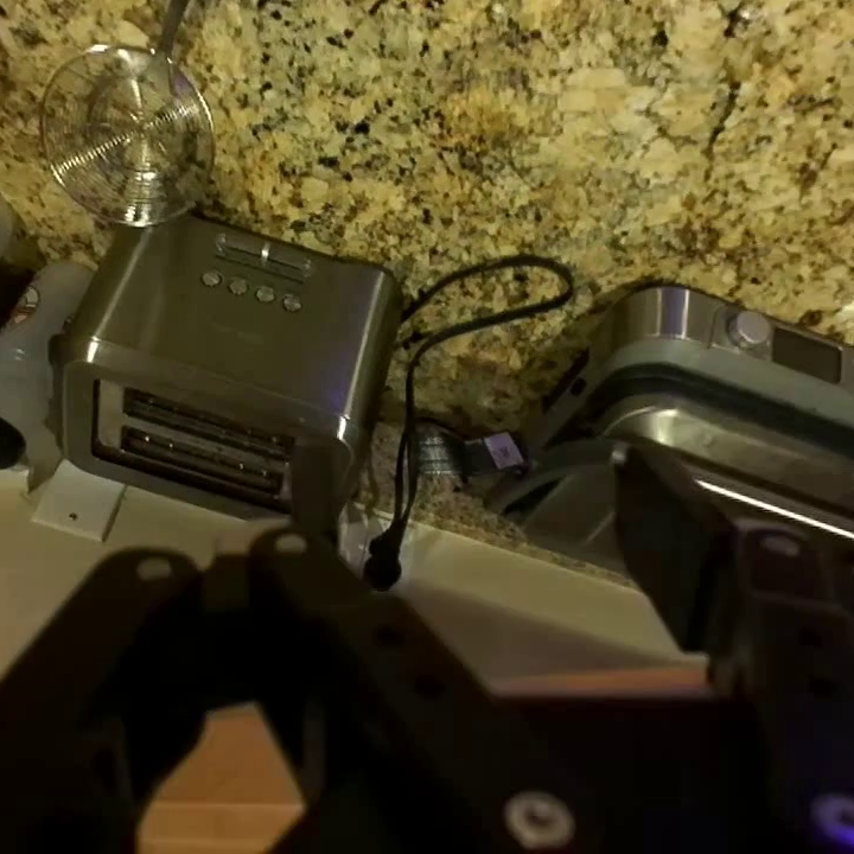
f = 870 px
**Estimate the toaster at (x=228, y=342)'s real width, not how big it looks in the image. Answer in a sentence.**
To fit around the toaster at (x=228, y=342), the fingers should spread 0.253 m.

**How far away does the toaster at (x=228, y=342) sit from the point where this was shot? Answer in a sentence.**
Measured from the camera, the toaster at (x=228, y=342) is 0.693 m away.

